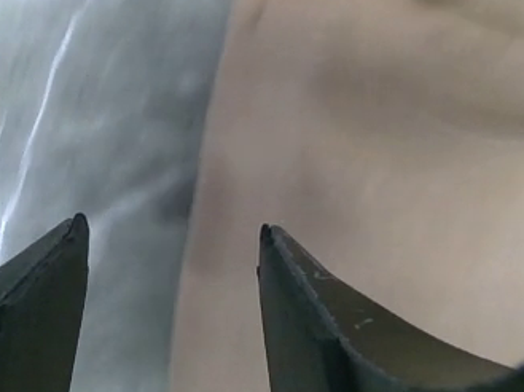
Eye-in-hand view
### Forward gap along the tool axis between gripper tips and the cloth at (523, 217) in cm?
Around 5.3 centimetres

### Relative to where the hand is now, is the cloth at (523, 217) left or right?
Right

